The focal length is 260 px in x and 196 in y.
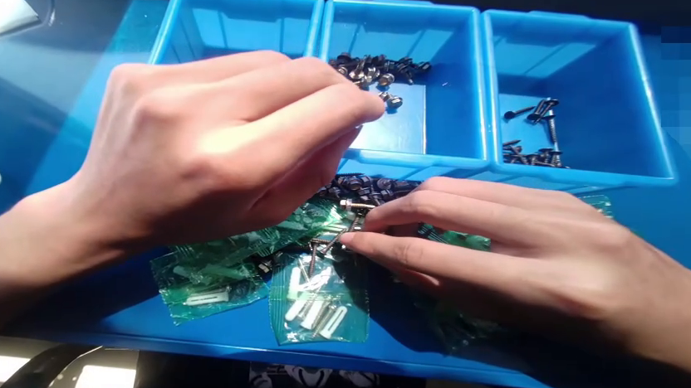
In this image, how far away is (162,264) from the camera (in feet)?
0.433

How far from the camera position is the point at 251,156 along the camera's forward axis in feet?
0.206

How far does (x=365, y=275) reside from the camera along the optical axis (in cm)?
17.3

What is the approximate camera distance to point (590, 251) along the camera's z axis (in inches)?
4.19

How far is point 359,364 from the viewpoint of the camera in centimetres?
15.7

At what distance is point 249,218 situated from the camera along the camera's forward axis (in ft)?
0.330

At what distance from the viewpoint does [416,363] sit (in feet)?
0.548

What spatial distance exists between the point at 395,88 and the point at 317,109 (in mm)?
176

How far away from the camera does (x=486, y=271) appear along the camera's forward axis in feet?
0.353

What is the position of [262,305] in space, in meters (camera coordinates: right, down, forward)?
(-0.050, 0.091, 0.149)

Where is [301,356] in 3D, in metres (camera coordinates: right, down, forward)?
(-0.025, 0.127, 0.148)

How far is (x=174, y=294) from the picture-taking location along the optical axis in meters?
0.134

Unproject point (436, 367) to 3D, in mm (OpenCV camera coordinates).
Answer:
(52, 137, 170)
